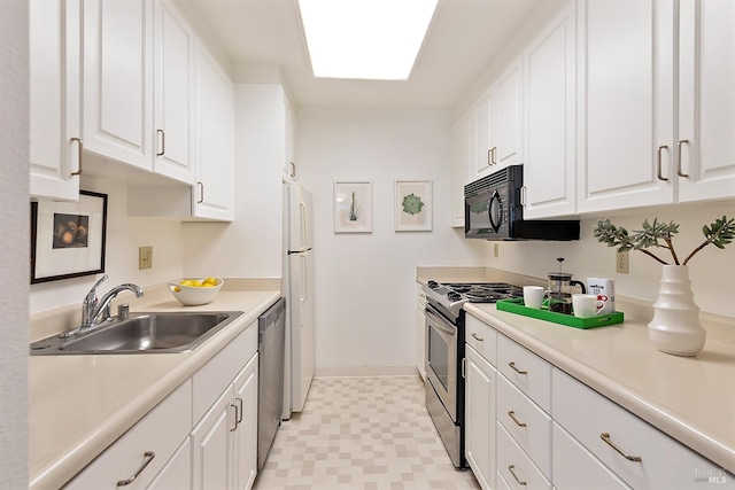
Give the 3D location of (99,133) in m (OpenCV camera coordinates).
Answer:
(-0.84, -0.35, 1.13)

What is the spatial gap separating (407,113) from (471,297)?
1972mm

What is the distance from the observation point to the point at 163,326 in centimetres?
172

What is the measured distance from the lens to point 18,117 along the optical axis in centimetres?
38

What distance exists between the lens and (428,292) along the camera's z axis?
2.61 metres

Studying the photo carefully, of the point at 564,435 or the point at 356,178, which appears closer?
the point at 564,435

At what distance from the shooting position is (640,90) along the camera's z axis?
1.19 m

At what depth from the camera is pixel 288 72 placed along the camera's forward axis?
102 inches

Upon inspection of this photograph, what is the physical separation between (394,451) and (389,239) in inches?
68.5

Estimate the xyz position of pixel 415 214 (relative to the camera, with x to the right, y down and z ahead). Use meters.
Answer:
(0.44, -0.29, 3.31)

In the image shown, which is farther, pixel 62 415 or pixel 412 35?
pixel 412 35

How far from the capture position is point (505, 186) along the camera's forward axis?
204 cm

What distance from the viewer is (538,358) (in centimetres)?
122

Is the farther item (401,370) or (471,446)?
(401,370)

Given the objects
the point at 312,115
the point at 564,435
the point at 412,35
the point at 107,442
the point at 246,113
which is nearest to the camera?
the point at 107,442

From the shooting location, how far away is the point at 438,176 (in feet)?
10.9

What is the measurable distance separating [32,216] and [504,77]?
242 cm

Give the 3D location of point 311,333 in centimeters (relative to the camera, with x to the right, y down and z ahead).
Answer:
(-47, 75, 305)

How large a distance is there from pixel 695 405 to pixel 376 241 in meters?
2.65

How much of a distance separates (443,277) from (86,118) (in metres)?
2.79

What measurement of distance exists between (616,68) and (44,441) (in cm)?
189

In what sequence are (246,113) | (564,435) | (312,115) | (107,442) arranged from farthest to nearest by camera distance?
(312,115) → (246,113) → (564,435) → (107,442)

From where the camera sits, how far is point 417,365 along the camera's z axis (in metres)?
3.29
